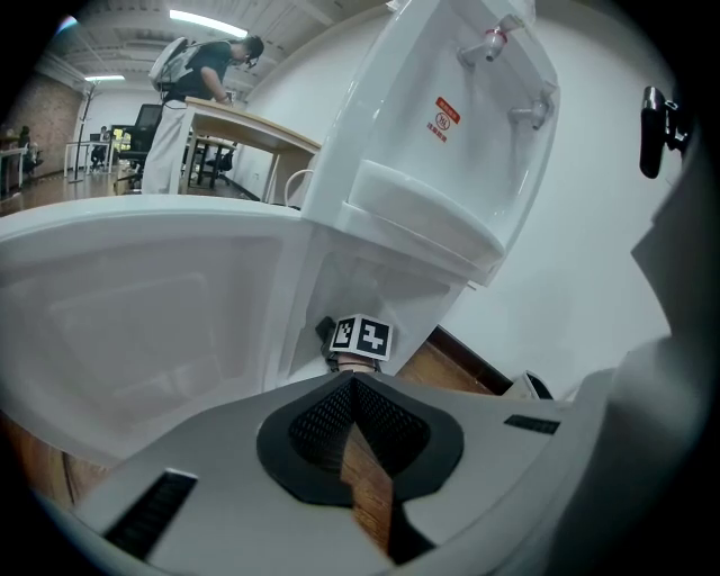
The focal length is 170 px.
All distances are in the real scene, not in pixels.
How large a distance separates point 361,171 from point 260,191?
90.06 inches

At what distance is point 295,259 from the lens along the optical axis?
0.145 meters

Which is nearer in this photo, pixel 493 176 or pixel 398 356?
pixel 493 176

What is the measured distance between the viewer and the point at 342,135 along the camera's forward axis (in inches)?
3.62

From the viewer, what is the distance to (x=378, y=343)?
0.821 feet

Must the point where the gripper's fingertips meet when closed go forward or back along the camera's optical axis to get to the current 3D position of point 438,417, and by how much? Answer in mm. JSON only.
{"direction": "back", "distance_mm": 56}

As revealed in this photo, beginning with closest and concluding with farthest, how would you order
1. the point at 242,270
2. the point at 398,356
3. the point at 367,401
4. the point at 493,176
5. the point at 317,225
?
the point at 367,401
the point at 242,270
the point at 317,225
the point at 493,176
the point at 398,356

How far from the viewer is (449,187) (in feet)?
0.521

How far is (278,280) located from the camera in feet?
0.480

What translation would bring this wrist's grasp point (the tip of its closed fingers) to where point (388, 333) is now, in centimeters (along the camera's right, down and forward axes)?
(4.0, 2.3, 15.2)

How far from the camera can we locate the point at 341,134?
0.091 m

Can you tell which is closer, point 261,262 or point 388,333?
point 261,262

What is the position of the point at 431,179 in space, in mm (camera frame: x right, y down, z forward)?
(74, -109, 150)

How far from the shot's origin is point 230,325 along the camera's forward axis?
14.2 centimetres

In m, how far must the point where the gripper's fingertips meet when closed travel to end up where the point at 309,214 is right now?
0.115

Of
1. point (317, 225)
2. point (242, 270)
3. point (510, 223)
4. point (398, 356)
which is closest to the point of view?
point (242, 270)

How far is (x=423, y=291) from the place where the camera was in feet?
1.002

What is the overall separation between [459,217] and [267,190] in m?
2.070

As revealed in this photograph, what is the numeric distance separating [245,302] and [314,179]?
0.120 meters

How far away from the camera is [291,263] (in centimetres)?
14.6

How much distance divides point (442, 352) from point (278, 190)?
1921 mm

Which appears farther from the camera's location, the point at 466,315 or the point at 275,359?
the point at 466,315

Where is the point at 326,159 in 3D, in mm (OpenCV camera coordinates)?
(-22, -86, 99)

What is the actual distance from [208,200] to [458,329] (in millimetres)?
862

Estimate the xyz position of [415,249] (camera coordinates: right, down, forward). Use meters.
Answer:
(0.053, -0.034, 0.152)

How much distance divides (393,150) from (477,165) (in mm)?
116

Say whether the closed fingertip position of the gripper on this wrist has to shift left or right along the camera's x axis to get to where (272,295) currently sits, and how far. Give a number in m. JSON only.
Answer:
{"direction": "left", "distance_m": 0.090}
